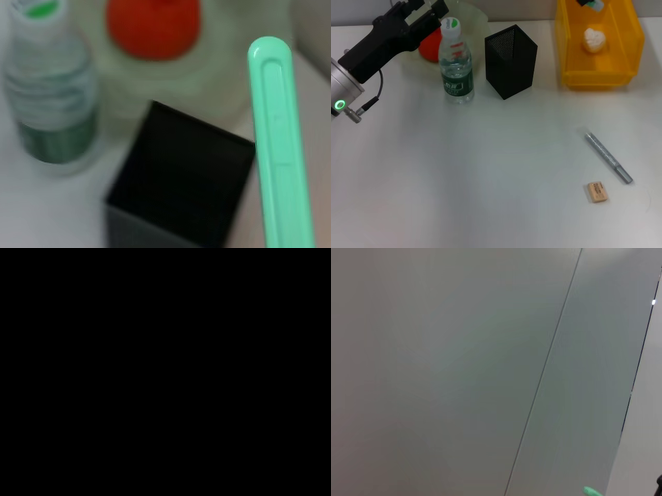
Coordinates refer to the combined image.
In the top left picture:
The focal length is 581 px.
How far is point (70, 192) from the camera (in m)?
0.434
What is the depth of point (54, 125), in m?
0.367
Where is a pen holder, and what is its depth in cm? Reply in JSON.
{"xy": [179, 194], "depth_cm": 33.1}
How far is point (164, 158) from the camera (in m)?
0.343
